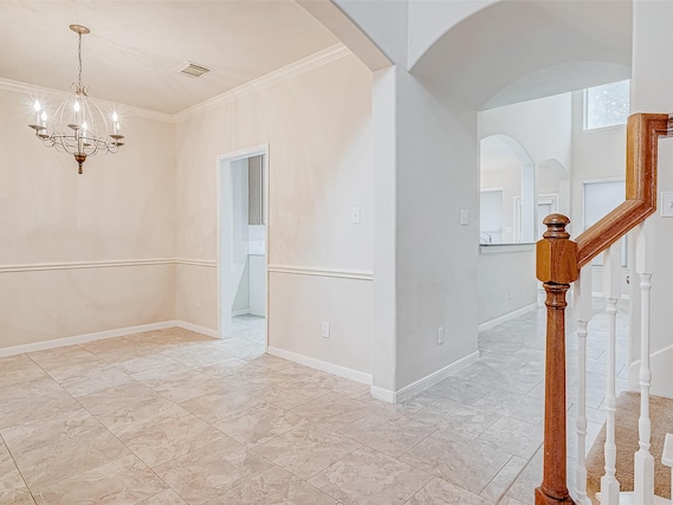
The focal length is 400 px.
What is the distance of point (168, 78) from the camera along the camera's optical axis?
4.01m

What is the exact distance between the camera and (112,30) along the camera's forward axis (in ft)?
10.0

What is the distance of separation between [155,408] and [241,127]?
2875 mm

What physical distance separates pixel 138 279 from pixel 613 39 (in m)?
5.16

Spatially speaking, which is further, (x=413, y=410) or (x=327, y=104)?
(x=327, y=104)

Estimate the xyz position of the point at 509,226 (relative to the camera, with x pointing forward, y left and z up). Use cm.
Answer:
(904, -391, 59)

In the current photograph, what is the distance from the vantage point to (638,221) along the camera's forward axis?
1033 mm

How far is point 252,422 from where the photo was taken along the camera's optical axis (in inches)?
99.0

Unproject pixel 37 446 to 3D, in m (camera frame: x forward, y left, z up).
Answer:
(2.28, 1.65, -1.07)

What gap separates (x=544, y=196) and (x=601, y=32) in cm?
636

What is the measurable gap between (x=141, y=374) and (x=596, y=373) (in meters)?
3.80

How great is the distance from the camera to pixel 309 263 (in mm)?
3673

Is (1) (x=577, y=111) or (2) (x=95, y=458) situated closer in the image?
(2) (x=95, y=458)

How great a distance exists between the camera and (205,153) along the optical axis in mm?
4850

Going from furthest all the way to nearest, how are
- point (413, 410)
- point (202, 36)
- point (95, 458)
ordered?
1. point (202, 36)
2. point (413, 410)
3. point (95, 458)

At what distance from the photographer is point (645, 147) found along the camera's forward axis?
1050 millimetres

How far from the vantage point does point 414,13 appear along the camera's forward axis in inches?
108

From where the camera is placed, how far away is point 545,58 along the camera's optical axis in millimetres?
2902

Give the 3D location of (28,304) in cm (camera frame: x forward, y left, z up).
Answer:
(421, 314, -53)

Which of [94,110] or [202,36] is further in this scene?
[94,110]

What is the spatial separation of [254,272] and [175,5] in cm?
383

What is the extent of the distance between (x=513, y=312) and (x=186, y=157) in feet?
15.8

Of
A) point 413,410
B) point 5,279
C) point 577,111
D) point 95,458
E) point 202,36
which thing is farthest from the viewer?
point 577,111
